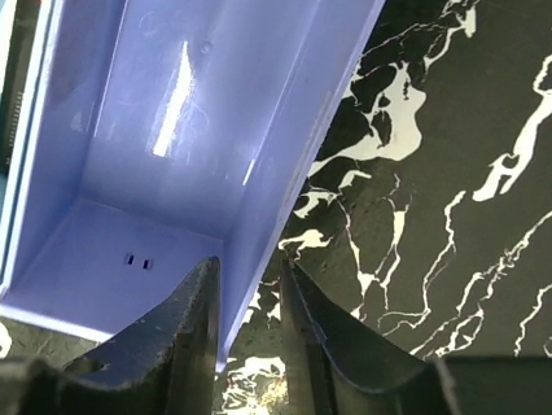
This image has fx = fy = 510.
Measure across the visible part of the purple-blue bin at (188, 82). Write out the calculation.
Actual span ≈ 7.7 cm
Edges: (30, 68), (327, 127)
Span in the image = sqrt((327 - 30)^2 + (127 - 68)^2) = 303 px
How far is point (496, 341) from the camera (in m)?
0.251
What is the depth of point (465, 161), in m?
0.212
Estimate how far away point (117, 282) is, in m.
0.179
